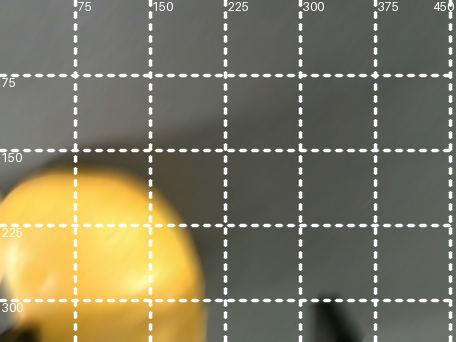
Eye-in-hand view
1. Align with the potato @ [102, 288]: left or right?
Left, judging by the image.
